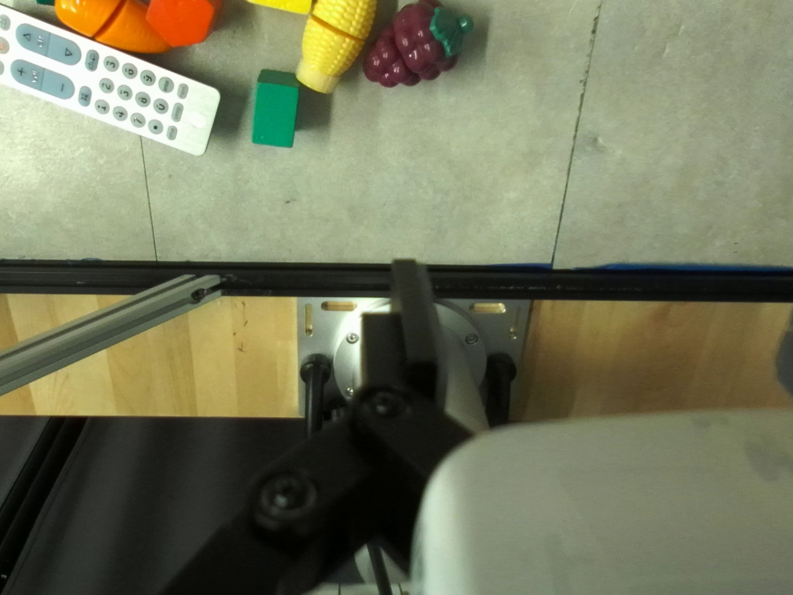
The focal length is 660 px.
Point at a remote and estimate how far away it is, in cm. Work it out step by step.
Pixel: (62, 67)
Edge pixels: (83, 113), (109, 47)
Size in the image = √((109 − 83)² + (113 − 47)²) = 71 px
Physical size ≈ 4.7 cm
Distance from the camera = focal length × physical size ÷ size in the image = 660 × 4.7 ÷ 71 = 43.7 cm
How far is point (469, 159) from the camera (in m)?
0.47
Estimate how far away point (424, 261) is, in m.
0.51
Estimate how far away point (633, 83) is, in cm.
44.5
